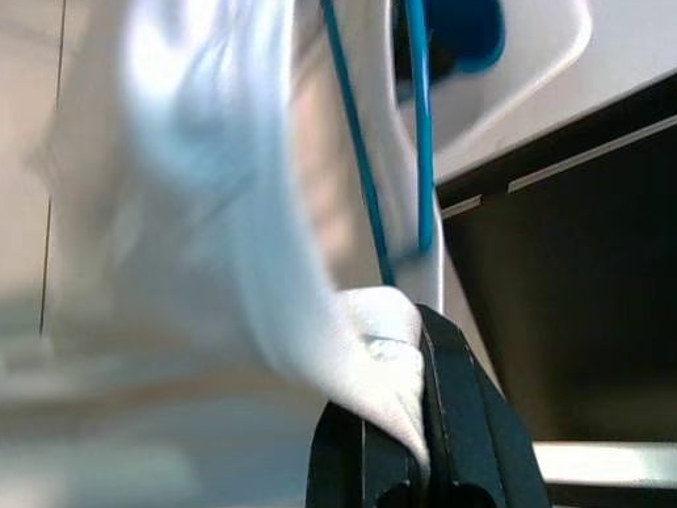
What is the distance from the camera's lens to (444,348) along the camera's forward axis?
0.083 m

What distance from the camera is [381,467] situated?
0.068 m

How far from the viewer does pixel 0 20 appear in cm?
87.6

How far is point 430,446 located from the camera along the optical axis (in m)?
0.072

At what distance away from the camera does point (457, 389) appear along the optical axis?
76mm

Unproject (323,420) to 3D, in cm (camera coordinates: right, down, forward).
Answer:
(-0.2, 2.3, 7.5)

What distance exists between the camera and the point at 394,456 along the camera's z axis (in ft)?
0.230

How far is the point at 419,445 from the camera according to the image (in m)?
0.072

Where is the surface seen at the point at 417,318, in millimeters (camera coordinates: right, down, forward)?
(13, 11, 89)

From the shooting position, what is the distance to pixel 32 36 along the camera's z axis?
0.886 metres

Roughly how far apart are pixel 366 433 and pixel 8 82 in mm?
1008

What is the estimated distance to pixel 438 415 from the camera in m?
0.073

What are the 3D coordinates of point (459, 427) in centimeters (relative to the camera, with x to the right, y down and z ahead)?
(1.7, 2.4, 7.2)
